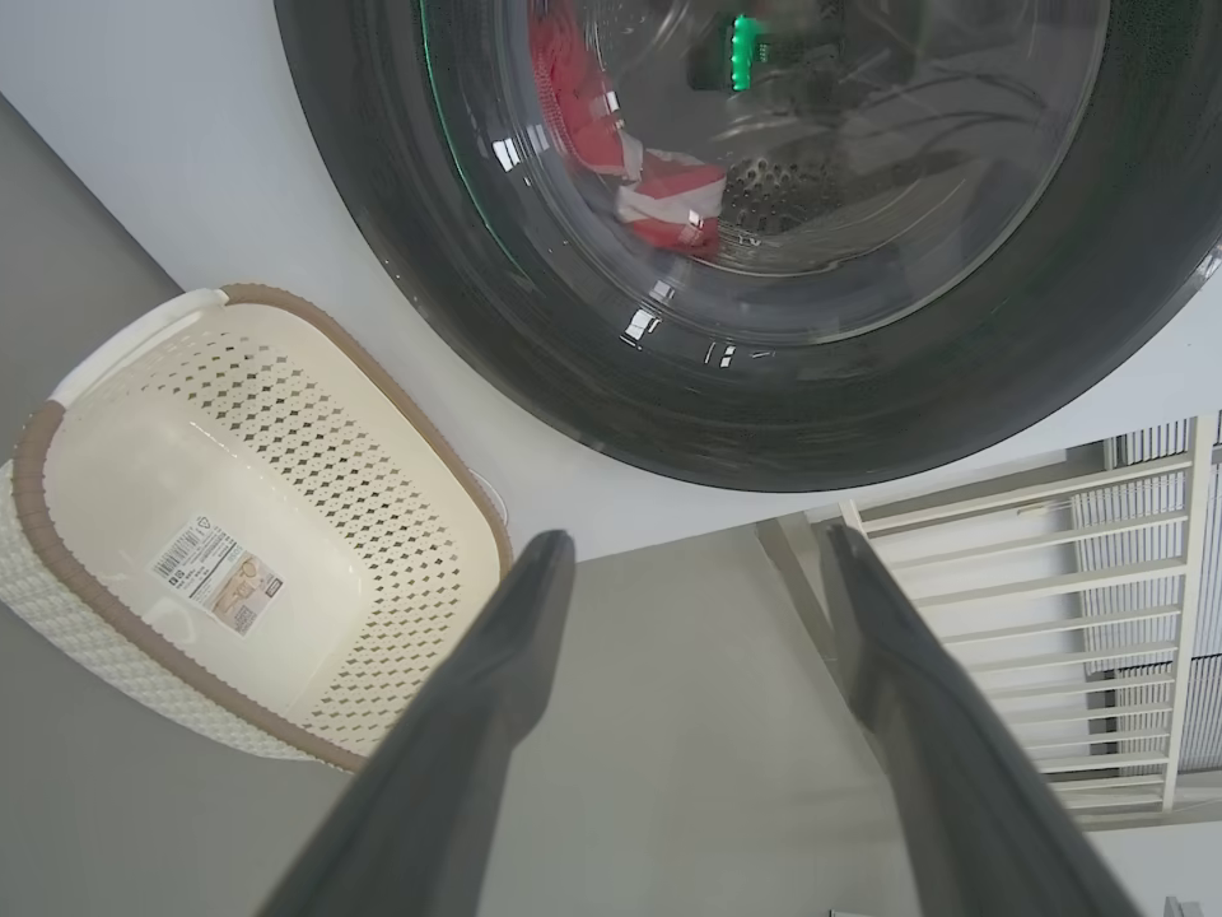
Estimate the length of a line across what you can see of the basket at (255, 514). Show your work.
Actual size ~ 25.1 cm
Edges: (118, 688), (375, 364)
Size in the image = sqrt((375 - 118)**2 + (688 - 364)**2) = 414 px
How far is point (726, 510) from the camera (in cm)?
53.3
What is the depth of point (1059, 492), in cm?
160.7
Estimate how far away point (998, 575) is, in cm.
184.2
